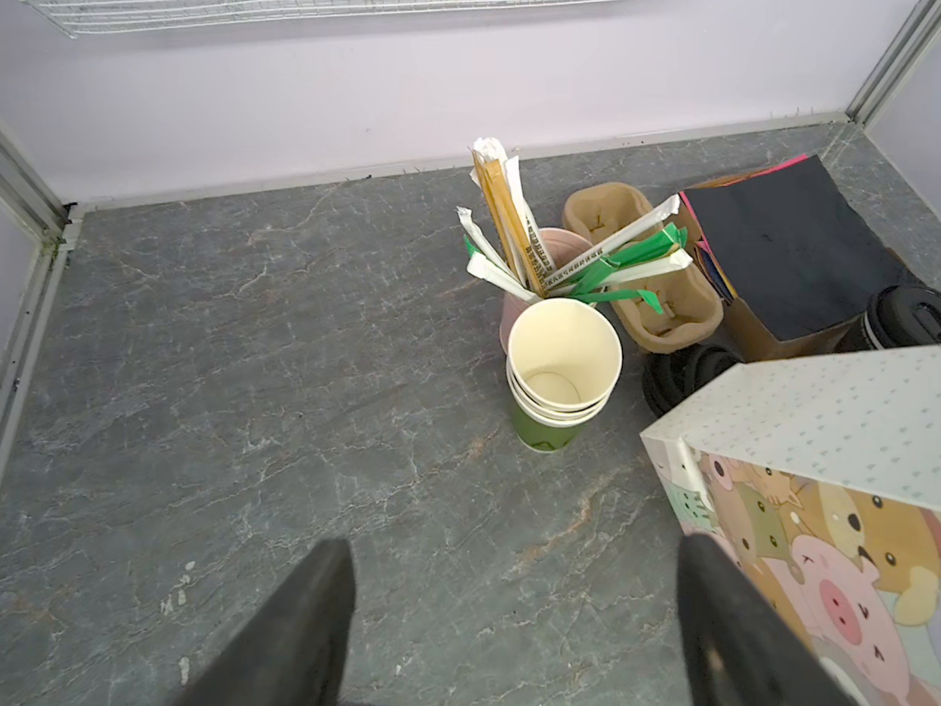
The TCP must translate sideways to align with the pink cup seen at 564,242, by 6 cm to the right.
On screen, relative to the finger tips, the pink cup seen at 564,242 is higher.
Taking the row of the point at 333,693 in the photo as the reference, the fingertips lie above it.
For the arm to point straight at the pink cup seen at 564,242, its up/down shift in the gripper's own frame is 11 cm down.
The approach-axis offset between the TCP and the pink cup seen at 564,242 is 40 cm.
